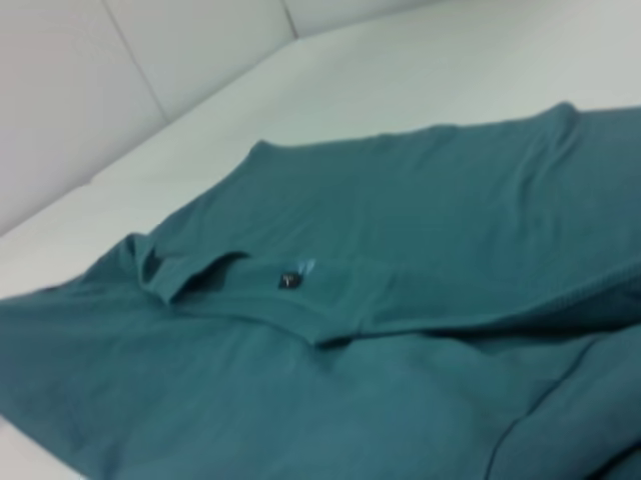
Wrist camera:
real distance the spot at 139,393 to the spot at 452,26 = 74.8 centimeters
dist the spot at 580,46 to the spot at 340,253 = 39.1 centimeters
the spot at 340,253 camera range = 44.5 centimeters
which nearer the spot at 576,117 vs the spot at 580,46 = The spot at 576,117
